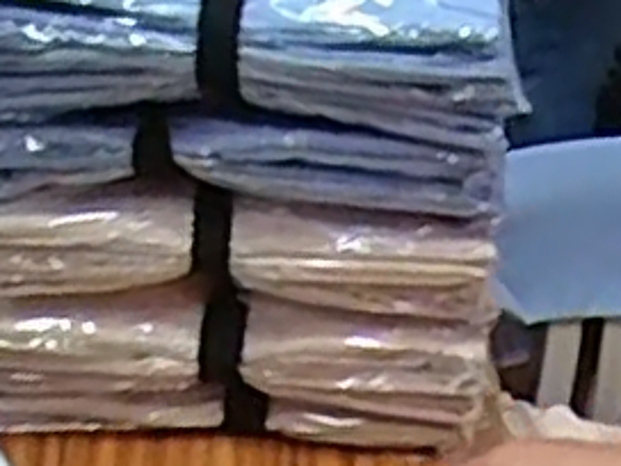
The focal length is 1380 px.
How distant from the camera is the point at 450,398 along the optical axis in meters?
0.659

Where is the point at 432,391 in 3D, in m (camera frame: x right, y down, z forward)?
(0.058, 0.076, 0.659)

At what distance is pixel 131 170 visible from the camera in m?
0.634

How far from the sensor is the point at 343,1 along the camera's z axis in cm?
58.6

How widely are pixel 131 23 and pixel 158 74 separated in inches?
0.99

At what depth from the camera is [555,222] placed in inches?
45.34

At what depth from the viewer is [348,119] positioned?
602 mm

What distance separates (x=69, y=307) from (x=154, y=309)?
0.039 m

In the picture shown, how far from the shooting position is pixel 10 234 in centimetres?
62.6

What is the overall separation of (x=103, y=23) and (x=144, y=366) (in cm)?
17.3

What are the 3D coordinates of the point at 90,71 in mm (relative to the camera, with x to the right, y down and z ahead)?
(-95, -69, 591)

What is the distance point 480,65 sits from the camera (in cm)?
58.3

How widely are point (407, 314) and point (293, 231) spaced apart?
0.068 m

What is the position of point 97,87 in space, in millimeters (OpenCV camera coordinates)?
(-93, -63, 597)

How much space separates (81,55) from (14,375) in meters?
0.165

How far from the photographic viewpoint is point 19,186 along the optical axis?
623mm

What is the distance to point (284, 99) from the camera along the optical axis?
0.596 meters
